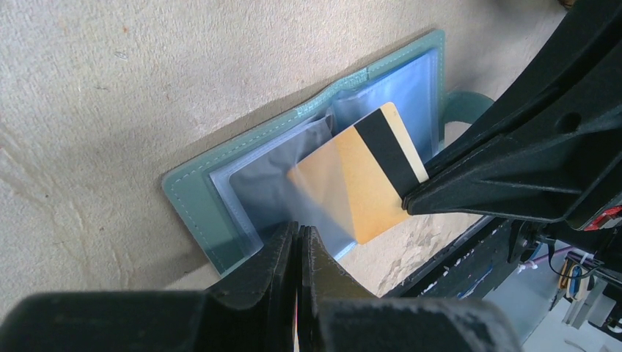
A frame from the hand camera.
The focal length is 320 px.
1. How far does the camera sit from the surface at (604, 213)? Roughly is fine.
About 147 mm
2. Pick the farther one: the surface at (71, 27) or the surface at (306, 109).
The surface at (306, 109)
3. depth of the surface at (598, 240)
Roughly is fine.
About 385 mm
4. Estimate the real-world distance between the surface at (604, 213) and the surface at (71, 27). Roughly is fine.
About 220 mm
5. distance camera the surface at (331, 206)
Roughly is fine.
About 161 mm
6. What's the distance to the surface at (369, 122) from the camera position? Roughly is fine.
About 133 mm
